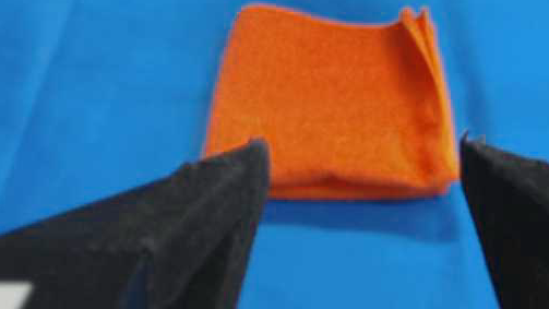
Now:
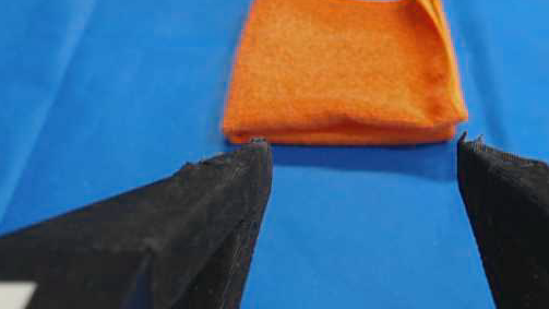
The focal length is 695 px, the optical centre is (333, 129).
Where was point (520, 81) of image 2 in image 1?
[517, 122]
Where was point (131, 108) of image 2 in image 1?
[101, 157]
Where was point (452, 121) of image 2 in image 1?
[444, 181]
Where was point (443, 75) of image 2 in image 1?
[436, 124]
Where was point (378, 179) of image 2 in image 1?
[365, 241]
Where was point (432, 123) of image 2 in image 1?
[424, 183]
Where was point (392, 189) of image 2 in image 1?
[380, 253]
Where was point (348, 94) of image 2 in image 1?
[334, 143]
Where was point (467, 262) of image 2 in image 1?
out of view
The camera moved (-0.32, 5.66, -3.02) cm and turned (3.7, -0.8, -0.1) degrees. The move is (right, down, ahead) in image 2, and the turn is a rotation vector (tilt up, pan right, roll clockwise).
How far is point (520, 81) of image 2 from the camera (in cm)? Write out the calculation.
In image 1: (517, 122)
Lens distortion: small
Corrected for the turn = (517, 122) rotated by (-3.7, 0.8, 0.1) degrees = (528, 167)
Parallax in y = 167 − 81 = 86 px
Pixels from centre = 167 − 129 = 38 px
Depth = (focal length × move down − pixels from centre × move ahead) / parallax = (695 × 5.66 − 38 × (-3.02)) / 86 = (3933.7 − (-114.76)) / 86 = 4048.46 / 86 = 47.1 cm
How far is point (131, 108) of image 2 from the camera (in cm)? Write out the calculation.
In image 1: (101, 157)
Lens distortion: small
Corrected for the turn = (101, 157) rotated by (-3.7, 0.8, 0.1) degrees = (111, 202)
Parallax in y = 202 − 108 = 94 px
Pixels from centre = 202 − 129 = 73 px
Depth = (focal length × move down − pixels from centre × move ahead) / parallax = (695 × 5.66 − 73 × (-3.02)) / 94 = (3933.7 − (-220.46)) / 94 = 4154.16 / 94 = 44.2 cm
